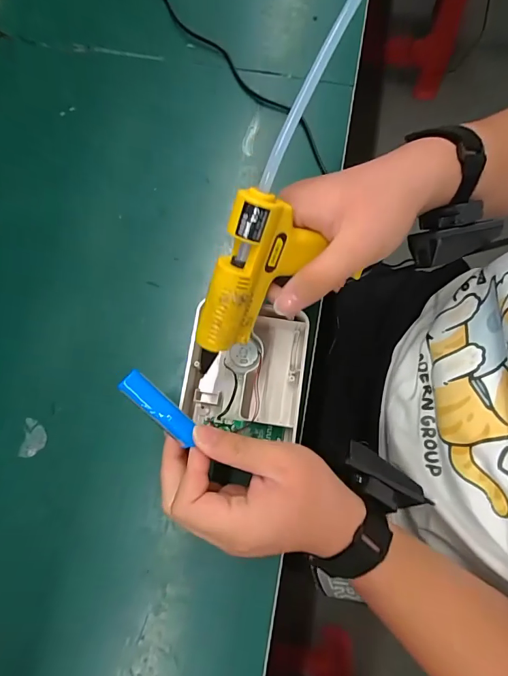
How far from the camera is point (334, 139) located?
49.5 cm

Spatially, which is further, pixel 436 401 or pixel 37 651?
pixel 37 651

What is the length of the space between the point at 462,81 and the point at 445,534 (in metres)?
1.508

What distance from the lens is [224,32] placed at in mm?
450

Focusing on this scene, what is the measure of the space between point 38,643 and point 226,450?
401 mm

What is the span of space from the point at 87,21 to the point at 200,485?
0.535 metres

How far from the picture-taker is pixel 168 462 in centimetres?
28.6

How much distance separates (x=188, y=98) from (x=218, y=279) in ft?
1.003

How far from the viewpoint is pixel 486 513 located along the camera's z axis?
350 millimetres

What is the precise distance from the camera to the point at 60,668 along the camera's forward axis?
1.483ft

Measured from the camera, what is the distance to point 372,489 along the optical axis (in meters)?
0.314

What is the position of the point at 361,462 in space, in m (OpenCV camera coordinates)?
(0.089, 0.103, 0.327)

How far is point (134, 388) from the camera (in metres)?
0.268

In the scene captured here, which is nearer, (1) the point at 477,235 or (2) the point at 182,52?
(1) the point at 477,235

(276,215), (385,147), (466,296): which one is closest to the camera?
(276,215)

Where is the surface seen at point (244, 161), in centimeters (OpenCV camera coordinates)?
(-1.1, -19.1, 41.8)

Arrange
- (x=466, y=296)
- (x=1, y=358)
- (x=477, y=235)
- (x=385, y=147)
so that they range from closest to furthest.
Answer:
(x=477, y=235)
(x=466, y=296)
(x=1, y=358)
(x=385, y=147)

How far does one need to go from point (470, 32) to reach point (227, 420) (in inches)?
59.99

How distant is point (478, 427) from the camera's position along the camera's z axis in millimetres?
352

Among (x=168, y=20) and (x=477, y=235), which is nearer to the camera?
(x=477, y=235)

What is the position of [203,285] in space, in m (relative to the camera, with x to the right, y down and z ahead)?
(-0.051, -0.054, 0.394)

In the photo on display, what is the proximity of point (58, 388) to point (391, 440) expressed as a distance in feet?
1.276

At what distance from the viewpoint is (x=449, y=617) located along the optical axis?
290mm
